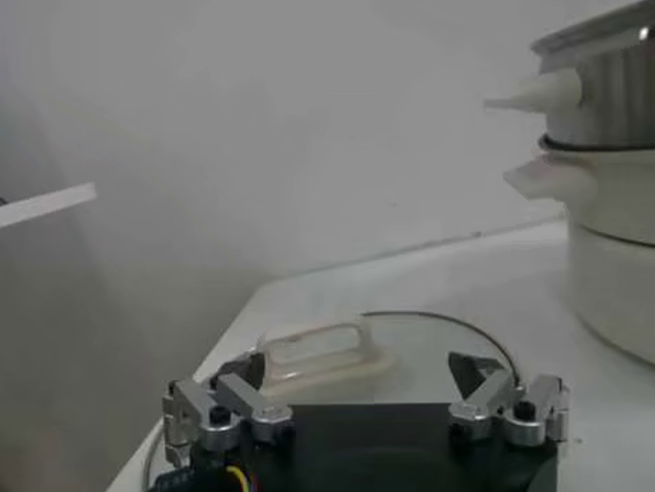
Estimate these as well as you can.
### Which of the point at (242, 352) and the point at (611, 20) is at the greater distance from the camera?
The point at (242, 352)

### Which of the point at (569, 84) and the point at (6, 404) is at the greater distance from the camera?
The point at (6, 404)

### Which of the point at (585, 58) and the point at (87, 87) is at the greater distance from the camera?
The point at (87, 87)

